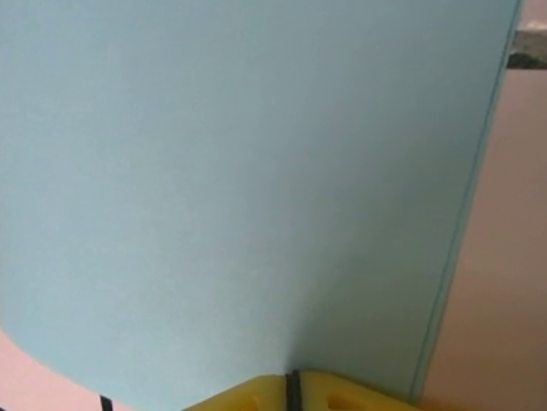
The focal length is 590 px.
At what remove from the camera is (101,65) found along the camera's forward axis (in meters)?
0.098

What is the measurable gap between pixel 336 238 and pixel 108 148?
0.046 m

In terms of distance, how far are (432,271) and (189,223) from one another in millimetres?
41

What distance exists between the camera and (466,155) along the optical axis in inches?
2.64

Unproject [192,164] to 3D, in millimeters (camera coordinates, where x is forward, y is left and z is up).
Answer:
(93, 13, 6)

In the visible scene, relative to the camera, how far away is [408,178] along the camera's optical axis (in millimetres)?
72

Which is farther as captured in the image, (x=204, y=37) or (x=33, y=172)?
(x=33, y=172)

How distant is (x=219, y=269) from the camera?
97 mm

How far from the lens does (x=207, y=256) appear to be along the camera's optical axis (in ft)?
0.319

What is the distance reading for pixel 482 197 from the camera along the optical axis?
68 millimetres

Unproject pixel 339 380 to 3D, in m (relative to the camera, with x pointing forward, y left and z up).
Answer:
(0.085, -0.010, -0.025)

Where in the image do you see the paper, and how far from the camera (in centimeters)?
[241,95], 8.3 centimeters

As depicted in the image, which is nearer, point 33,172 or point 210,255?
point 210,255

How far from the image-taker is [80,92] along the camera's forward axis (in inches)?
4.07

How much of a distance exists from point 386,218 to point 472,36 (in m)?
0.025

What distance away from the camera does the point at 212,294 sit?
0.099 meters

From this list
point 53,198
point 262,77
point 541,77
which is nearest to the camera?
point 541,77
